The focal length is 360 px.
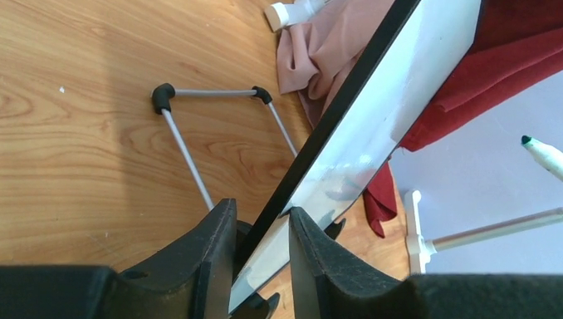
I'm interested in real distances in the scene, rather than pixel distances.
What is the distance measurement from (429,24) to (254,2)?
356mm

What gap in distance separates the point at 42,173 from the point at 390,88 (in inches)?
6.27

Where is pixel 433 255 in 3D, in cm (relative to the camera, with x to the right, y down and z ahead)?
(34.8, 22.0, 83.1)

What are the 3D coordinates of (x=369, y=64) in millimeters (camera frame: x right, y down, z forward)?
(27, -29, 113)

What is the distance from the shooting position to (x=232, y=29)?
1.233ft

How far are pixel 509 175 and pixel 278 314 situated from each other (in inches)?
27.56

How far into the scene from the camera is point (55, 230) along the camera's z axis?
0.503 feet

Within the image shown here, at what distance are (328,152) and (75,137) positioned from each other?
0.427ft

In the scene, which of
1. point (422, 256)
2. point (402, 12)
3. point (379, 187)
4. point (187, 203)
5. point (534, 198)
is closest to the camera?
point (402, 12)

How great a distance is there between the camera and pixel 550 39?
33.5 cm

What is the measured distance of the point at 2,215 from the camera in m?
0.14

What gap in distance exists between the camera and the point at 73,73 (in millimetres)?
189

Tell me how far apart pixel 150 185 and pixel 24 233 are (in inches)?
2.94

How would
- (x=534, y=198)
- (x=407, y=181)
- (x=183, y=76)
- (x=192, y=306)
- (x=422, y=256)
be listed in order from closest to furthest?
1. (x=192, y=306)
2. (x=183, y=76)
3. (x=422, y=256)
4. (x=534, y=198)
5. (x=407, y=181)

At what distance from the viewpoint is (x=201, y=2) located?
33.7 centimetres

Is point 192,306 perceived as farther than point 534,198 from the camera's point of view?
No

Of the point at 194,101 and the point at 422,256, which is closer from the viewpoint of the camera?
the point at 194,101

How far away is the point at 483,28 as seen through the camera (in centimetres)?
43.8

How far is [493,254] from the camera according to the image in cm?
77.8

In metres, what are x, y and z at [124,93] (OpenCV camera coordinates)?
(-0.097, -0.041, 0.216)

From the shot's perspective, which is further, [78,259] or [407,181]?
[407,181]

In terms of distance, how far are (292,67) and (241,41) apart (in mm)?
79

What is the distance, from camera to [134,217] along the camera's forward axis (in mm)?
192
